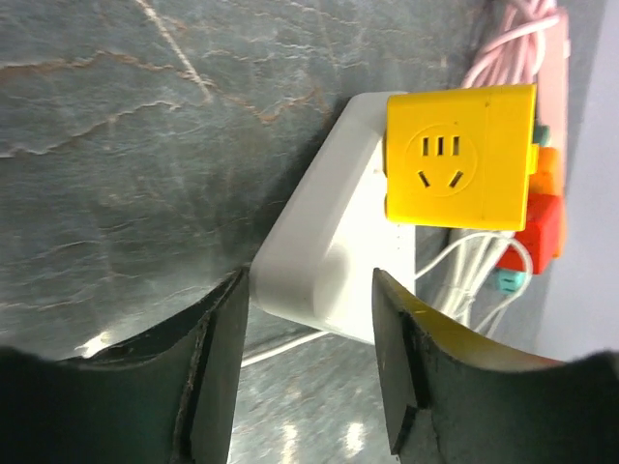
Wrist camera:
In a frame centered on the white power strip with image x pointing right, is the x coordinate of the red cube socket positive or negative?
Positive
Pulled directly away from the camera, would the red cube socket lead the way ahead of the yellow cube adapter?
Yes
Which appears later when sweeping across the photo from left to right, the yellow cube adapter or the white power strip?
The yellow cube adapter
Viewed upside down, would the red cube socket look higher in the photo than the yellow cube adapter?
Yes
Annotating this image, I draw a line starting at the gripper and ending at the red cube socket. Does it head right or left?
Right
